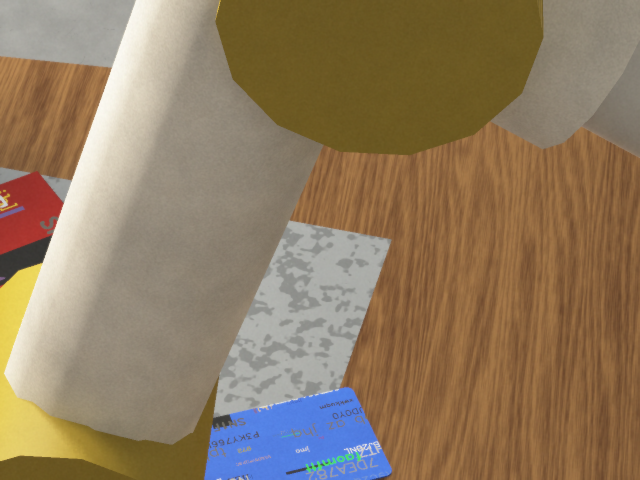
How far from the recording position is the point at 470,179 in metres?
1.052

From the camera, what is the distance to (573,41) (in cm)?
58.8

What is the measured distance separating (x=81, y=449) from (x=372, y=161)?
411mm

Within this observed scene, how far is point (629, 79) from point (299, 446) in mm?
353

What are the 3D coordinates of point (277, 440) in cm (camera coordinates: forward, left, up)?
(91.9, 1.8, -8.5)

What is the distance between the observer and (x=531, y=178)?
1054 mm

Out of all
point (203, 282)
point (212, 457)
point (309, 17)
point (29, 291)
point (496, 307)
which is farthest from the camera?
point (496, 307)

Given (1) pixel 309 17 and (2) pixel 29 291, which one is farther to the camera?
(2) pixel 29 291

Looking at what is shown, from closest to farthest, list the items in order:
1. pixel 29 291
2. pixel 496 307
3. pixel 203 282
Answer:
1. pixel 203 282
2. pixel 29 291
3. pixel 496 307

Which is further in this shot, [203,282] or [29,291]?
[29,291]

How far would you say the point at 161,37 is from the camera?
595 mm

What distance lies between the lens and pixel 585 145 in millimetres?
1074

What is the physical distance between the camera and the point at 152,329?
25.76 inches

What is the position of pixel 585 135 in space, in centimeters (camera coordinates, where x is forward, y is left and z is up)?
(108.0, -13.3, 5.2)

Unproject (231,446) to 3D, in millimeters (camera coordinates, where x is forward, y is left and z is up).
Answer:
(916, 37, -87)

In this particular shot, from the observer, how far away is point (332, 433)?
3.028ft

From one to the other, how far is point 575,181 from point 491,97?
47.5 centimetres

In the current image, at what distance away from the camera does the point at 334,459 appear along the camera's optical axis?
0.912 meters

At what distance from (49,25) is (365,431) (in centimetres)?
187.2

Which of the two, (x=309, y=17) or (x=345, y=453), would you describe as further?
(x=345, y=453)

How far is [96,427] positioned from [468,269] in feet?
1.156

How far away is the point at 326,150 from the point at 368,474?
0.216m

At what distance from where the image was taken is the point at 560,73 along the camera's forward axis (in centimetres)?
59.2
